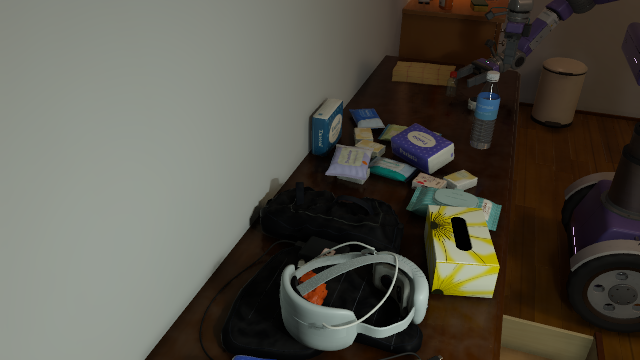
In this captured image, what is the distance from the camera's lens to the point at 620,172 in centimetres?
177.8

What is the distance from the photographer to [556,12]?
187.8cm

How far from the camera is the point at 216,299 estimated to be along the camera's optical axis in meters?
1.008

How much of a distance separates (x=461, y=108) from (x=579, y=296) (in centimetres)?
75.6

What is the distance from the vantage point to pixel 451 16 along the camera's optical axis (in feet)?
7.675

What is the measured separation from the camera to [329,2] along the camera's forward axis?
145.8cm

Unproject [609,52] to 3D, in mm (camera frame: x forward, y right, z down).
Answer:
(3218, 1765, -777)

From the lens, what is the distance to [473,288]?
100.9 centimetres

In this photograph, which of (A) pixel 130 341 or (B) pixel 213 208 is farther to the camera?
(B) pixel 213 208

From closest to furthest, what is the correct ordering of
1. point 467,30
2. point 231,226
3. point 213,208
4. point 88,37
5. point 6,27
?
point 6,27
point 88,37
point 213,208
point 231,226
point 467,30

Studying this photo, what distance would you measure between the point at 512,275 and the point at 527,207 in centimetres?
53.0

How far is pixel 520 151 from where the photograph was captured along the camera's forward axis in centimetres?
297.9

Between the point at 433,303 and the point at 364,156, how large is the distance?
0.501m

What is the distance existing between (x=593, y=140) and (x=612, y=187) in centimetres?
144.1

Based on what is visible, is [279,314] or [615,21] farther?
[615,21]

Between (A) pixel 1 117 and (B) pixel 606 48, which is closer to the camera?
(A) pixel 1 117

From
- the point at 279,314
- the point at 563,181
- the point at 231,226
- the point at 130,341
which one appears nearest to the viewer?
the point at 130,341

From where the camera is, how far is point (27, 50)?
55.7 cm

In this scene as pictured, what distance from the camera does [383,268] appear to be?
0.958 metres

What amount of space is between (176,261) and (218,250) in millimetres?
158

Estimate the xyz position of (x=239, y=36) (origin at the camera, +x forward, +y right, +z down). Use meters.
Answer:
(0.998, -0.152, -0.271)

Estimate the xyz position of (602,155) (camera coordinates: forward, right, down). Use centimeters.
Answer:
(295.1, 158.0, -13.7)

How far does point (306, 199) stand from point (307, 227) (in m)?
0.079
